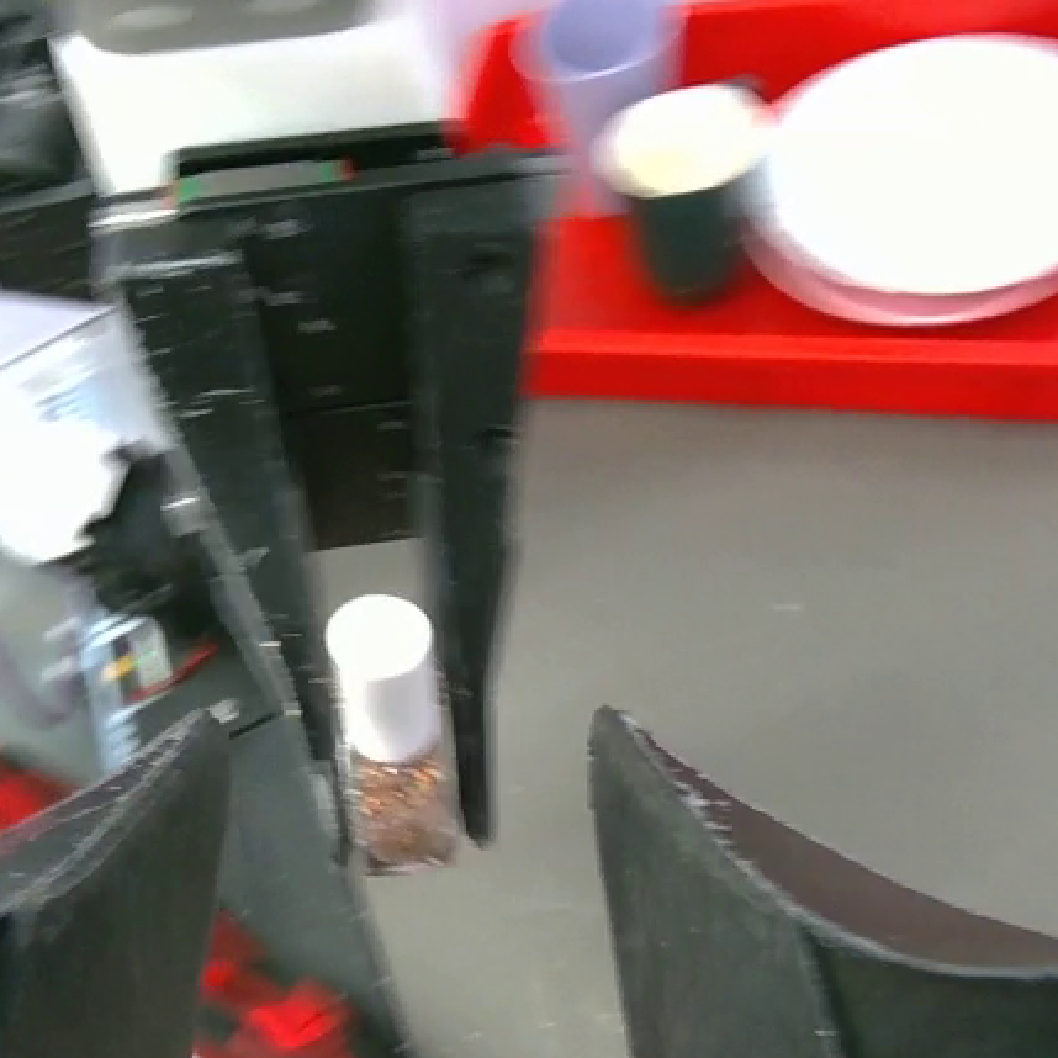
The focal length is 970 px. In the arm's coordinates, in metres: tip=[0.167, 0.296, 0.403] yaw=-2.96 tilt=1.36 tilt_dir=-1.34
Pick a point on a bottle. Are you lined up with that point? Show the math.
Bottle: pixel (395, 758)
Spot straight below the gripper: (476, 812)
Offset right in the picture ≈ -0.009 m
Offset up in the picture ≈ 0.004 m
Picture right, in the arm's axes = (cos(yaw), sin(yaw)) = (cos(-2.96), sin(-2.96)) = (-0.984, -0.181)
Picture up, in the arm's axes = (-sin(yaw), cos(yaw)) = (0.181, -0.984)
Move = offset right * picture right + offset up * picture up = -0.009 * (-0.984, -0.181) + 0.004 * (0.181, -0.984) = (0.010, -0.002) m
Target = tip + move = (0.167, 0.296) + (0.010, -0.002) = (0.177, 0.294) m
Length of the move = sqrt(0.010^2 + (-0.002)^2) = 0.010 m
Lined up (within 0.02 m)? 0.010 < 0.02, so yes
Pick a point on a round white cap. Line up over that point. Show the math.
Round white cap: pixel (378, 635)
Spot straight below the gripper: (476, 812)
Offset right in the picture ≈ -0.005 m
Offset up in the picture ≈ 0.016 m
Picture right, in the arm's axes = (cos(yaw), sin(yaw)) = (cos(-2.96), sin(-2.96)) = (-0.984, -0.181)
Picture up, in the arm's axes = (-sin(yaw), cos(yaw)) = (0.181, -0.984)
Move = offset right * picture right + offset up * picture up = -0.005 * (-0.984, -0.181) + 0.016 * (0.181, -0.984) = (0.008, -0.015) m
Target = tip + move = (0.167, 0.296) + (0.008, -0.015) = (0.175, 0.281) m
Length of the move = sqrt(0.008^2 + (-0.015)^2) = 0.017 m
Already lined up (within 0.02 m)? 0.017 < 0.02, so yes
